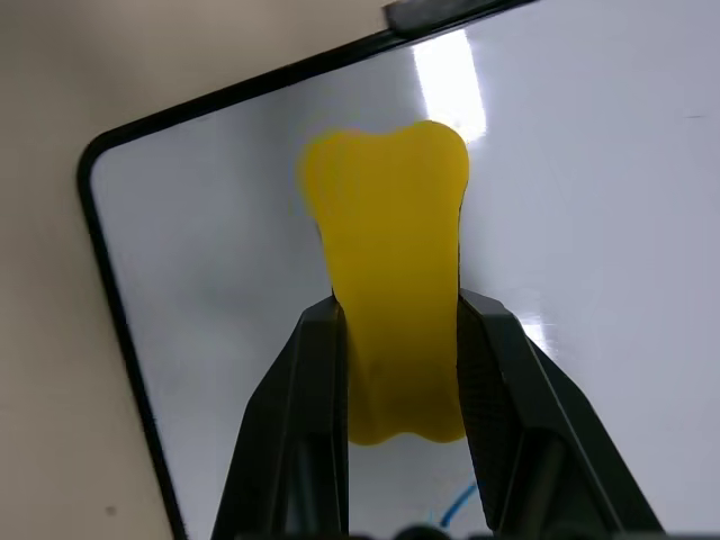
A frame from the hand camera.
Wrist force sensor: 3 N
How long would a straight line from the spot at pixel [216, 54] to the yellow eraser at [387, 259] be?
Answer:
It comes to 2.9 inches.
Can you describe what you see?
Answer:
Two black gripper jaws hold a yellow, bone-shaped object in front of a glossy white board with a black edge and a blue mark on it.
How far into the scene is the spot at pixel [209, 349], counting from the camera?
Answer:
The spot at pixel [209, 349] sits about 4.9 inches away.
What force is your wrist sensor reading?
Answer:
My wrist force sensor reads 3 N.
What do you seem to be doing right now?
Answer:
I seem to be wiping a whiteboard, or about to, with the yellow object in my gripper.
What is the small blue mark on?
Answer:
The glossy white board
